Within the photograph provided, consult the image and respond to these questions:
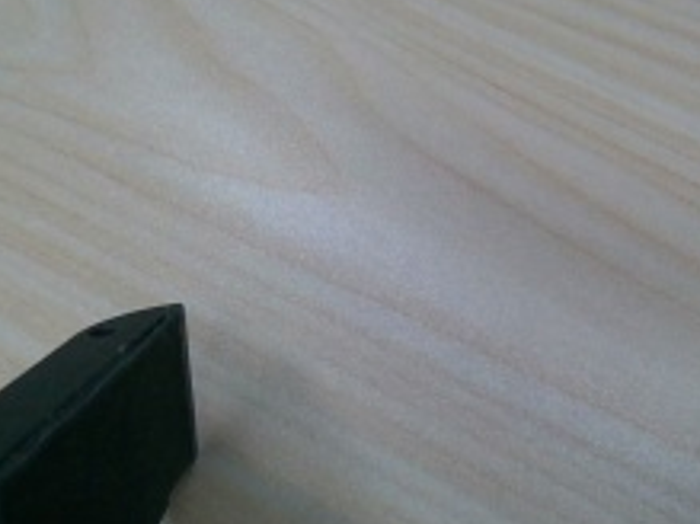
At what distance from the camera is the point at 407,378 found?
10.2 centimetres

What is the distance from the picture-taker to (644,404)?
95 mm

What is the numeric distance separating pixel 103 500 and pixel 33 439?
1.2 cm

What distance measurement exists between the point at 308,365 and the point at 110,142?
0.190 ft

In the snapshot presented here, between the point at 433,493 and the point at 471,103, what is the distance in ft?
0.229

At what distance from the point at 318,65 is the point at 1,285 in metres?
0.066

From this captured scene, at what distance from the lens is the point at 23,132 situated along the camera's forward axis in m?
0.135

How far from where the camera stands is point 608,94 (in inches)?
4.87

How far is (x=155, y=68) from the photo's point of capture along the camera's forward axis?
0.456 ft

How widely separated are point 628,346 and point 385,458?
4.0cm

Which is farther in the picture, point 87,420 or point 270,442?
point 270,442

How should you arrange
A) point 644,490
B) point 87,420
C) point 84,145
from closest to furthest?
point 87,420 → point 644,490 → point 84,145

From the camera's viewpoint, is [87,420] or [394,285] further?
[394,285]

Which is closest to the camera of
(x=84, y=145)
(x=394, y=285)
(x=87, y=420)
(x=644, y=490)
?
(x=87, y=420)

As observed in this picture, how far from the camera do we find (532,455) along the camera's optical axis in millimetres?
94

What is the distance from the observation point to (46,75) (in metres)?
0.141

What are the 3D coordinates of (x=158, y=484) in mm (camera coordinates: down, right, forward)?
(24, -21, 78)

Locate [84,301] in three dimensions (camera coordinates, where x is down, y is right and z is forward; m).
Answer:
(0.006, -0.041, 0.116)

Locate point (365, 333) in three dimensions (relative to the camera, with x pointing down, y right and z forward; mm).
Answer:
(11, 3, 107)

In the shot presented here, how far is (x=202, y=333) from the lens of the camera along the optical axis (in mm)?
110

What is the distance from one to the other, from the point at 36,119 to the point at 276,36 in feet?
0.152

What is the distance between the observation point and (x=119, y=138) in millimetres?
132
